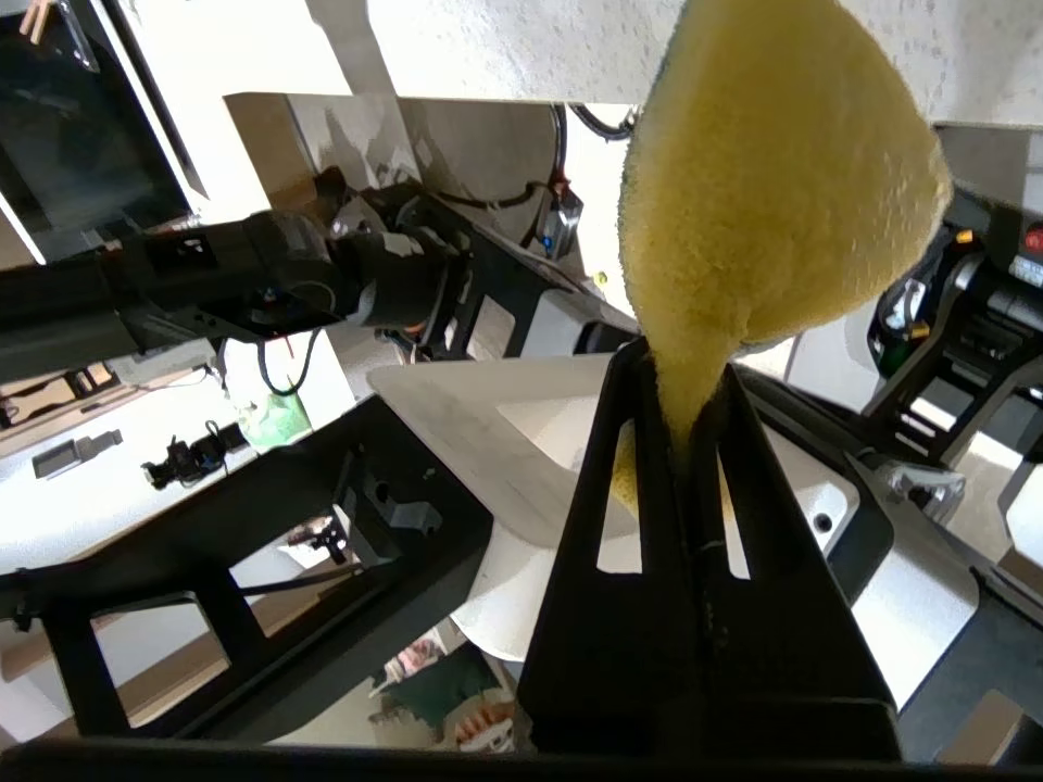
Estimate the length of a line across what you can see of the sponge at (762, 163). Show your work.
Physical size ≈ 5.3 cm
Edge pixels: (623, 275), (890, 62)
Apparent size = √((890 - 623)² + (275 - 62)²) = 342 px
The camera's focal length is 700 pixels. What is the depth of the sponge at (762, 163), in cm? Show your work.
Depth = focal length × physical size / apparent size = 700 × 5.3 / 342 = 10.8 cm
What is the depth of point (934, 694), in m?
0.38
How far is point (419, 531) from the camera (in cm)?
27.3
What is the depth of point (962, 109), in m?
0.24
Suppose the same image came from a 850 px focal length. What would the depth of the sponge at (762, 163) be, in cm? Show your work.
Depth = focal length × physical size / apparent size = 850 × 5.3 / 342 = 13.2 cm
